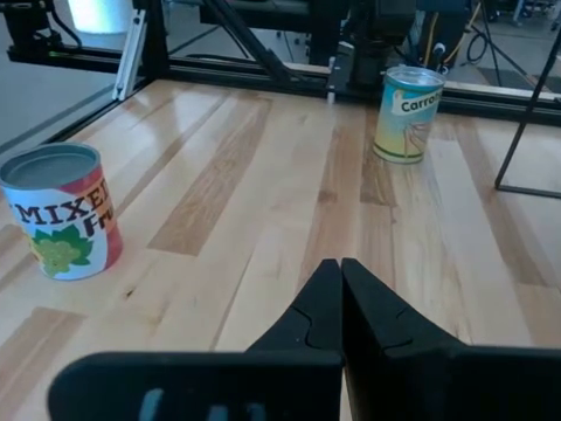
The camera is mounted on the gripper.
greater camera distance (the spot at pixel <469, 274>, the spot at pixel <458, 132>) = the spot at pixel <458, 132>
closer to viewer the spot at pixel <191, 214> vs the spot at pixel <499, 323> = the spot at pixel <499, 323>
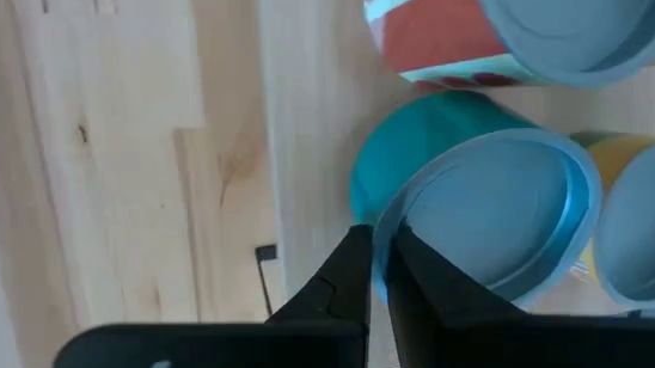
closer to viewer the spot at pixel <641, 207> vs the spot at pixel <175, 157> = the spot at pixel <641, 207>
